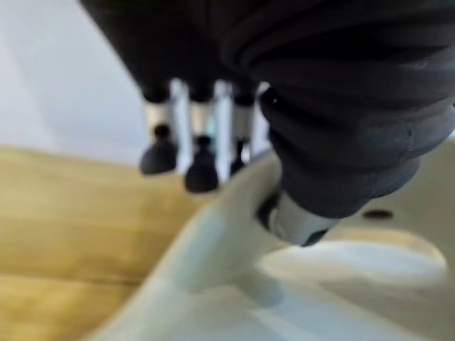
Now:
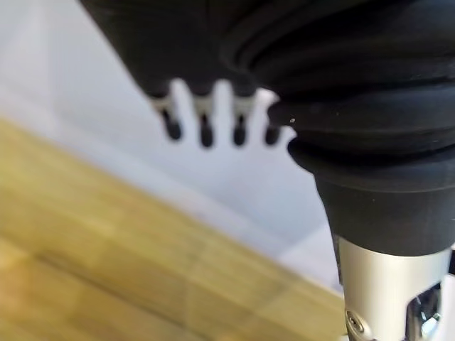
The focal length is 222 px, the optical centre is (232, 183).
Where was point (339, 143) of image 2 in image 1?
on the gripper
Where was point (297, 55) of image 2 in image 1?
on the gripper
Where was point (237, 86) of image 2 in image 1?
on the gripper
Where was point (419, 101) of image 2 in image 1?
on the gripper
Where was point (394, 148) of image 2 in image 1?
on the gripper
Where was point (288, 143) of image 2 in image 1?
on the gripper
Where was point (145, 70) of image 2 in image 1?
on the gripper
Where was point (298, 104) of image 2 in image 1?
on the gripper
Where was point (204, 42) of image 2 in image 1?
on the gripper
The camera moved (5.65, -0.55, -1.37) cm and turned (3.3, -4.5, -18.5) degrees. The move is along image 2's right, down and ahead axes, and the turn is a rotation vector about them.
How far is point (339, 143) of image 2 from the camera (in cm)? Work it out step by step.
Same point in image 1: it moves with the camera, so can't triangulate
Estimated depth ≈ 7.1 cm
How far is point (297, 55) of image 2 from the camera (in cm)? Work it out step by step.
Same point in image 1: it moves with the camera, so can't triangulate
Estimated depth ≈ 6.0 cm
